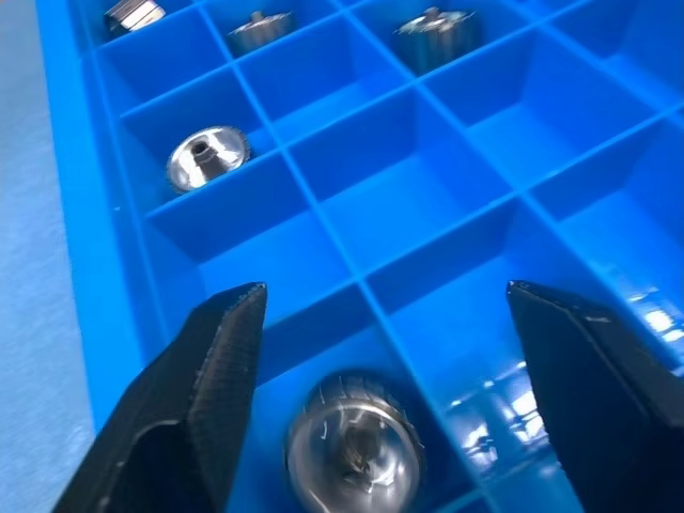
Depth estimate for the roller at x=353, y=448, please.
Around 10.0 cm.
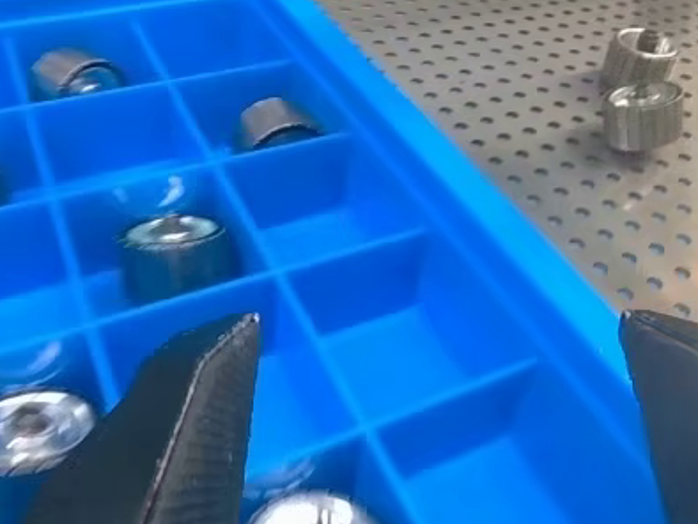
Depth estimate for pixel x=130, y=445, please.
Around 6.9 cm.
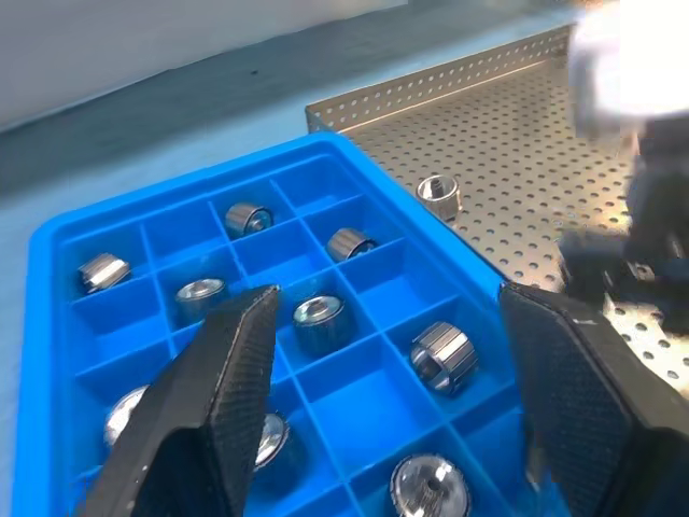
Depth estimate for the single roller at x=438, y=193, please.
Around 36.2 cm.
